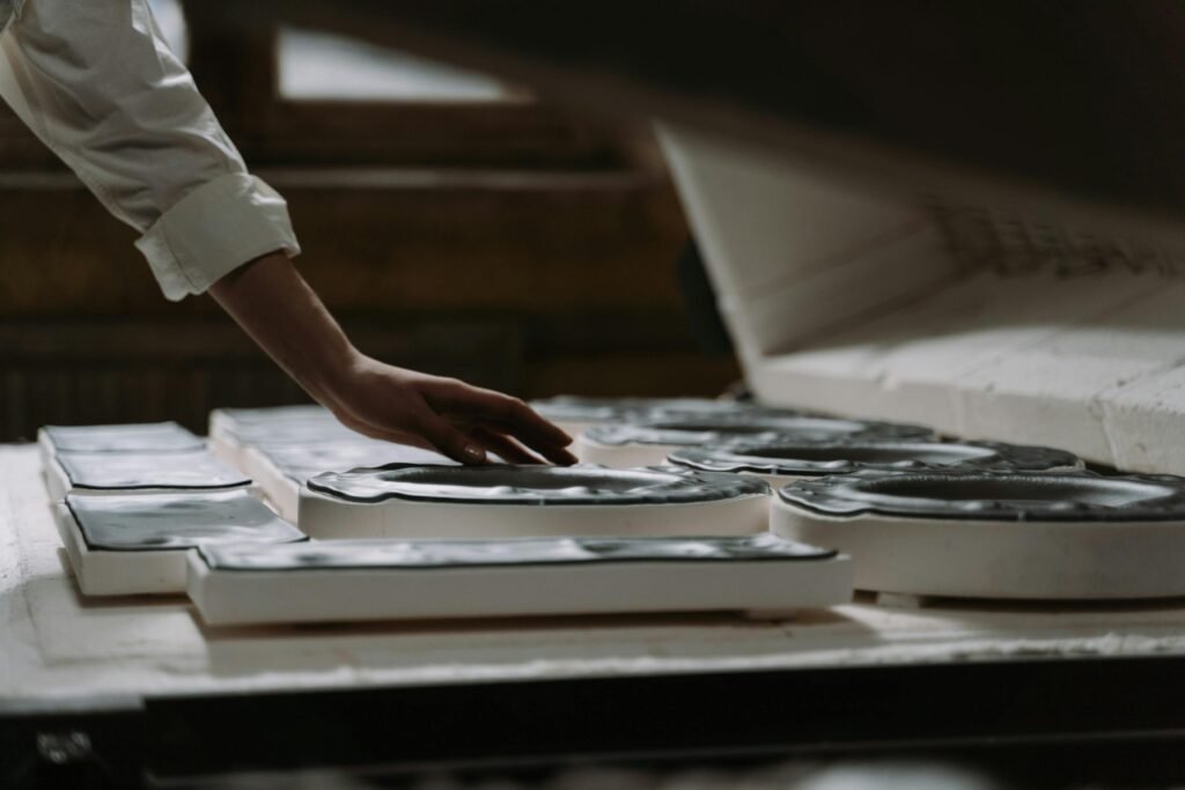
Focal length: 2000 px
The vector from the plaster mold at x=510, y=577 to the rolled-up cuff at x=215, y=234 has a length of 0.42 m.
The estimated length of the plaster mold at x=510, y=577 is 0.39 m.
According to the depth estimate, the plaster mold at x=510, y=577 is 1.17 m from the camera.
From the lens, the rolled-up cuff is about 1.44 m away.
